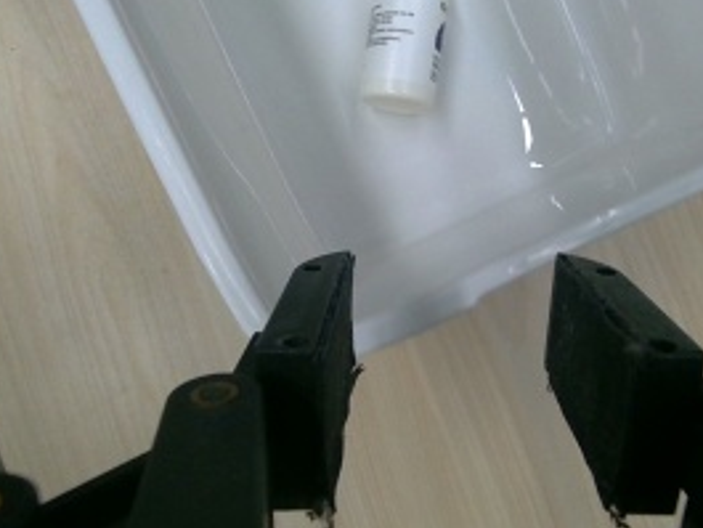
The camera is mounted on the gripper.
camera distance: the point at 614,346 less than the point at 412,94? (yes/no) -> Yes.
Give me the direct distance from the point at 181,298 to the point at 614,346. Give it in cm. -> 22.0 cm
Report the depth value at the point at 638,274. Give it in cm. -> It's 26.8 cm away.
